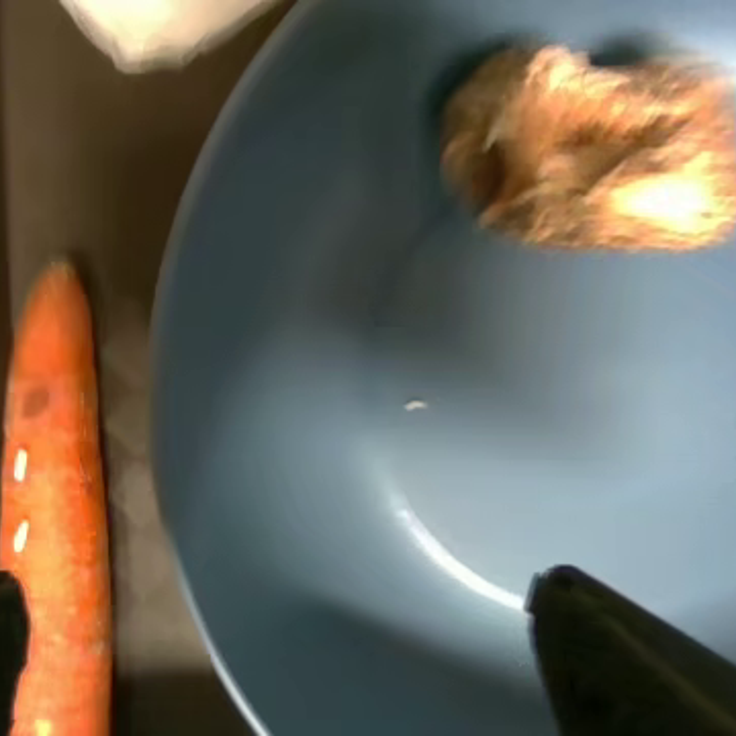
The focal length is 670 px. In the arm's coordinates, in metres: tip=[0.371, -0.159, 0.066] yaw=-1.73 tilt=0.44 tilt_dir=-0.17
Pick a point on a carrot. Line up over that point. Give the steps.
Carrot: pixel (56, 512)
Spot straight below the gripper: (274, 519)
Error right in the picture ≈ -0.048 m
Error up in the picture ≈ 0.001 m
Picture right, in the arm's axes = (cos(yaw), sin(yaw)) = (cos(-1.73), sin(-1.73)) = (-0.159, -0.987)
Picture up, in the arm's axes = (-sin(yaw), cos(yaw)) = (0.987, -0.159)
Move = error right × picture right + error up × picture up = -0.048 × (-0.159, -0.987) + 0.001 × (0.987, -0.159) = (0.009, 0.047) m
Target = tip + move = (0.371, -0.159) + (0.009, 0.047) = (0.380, -0.112) m
Length of the move = √(0.009² + 0.047²) = 0.048 m
Lined up before moving (within 0.02 m)? 0.048 ≥ 0.02, so no
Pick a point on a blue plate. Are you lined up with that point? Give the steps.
Blue plate: pixel (465, 409)
Spot straight below the gripper: (274, 519)
Error right in the picture ≈ 0.046 m
Error up in the picture ≈ 0.023 m
Picture right, in the arm's axes = (cos(yaw), sin(yaw)) = (cos(-1.73), sin(-1.73)) = (-0.159, -0.987)
Picture up, in the arm's axes = (-sin(yaw), cos(yaw)) = (0.987, -0.159)
Move = error right × picture right + error up × picture up = 0.046 × (-0.159, -0.987) + 0.023 × (0.987, -0.159) = (0.015, -0.049) m
Target = tip + move = (0.371, -0.159) + (0.015, -0.049) = (0.386, -0.208) m
Length of the move = √(0.015² + (-0.049)²) = 0.051 m
Lined up (within 0.02 m)? 0.051 ≥ 0.02, so no
